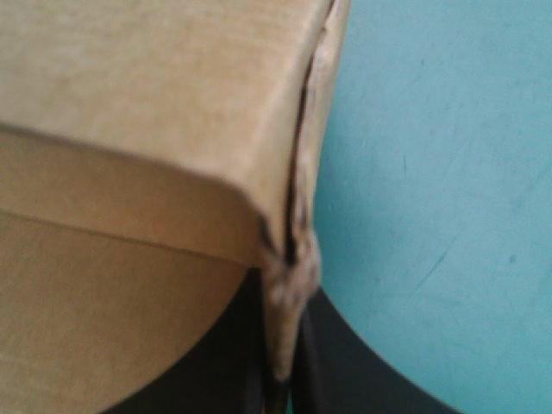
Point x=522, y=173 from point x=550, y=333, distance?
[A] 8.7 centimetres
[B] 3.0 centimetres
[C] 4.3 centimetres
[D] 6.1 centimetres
[A] 8.7 centimetres

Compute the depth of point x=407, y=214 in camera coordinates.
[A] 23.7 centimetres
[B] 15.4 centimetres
[A] 23.7 centimetres

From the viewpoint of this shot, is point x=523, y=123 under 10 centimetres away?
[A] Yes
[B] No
[B] No

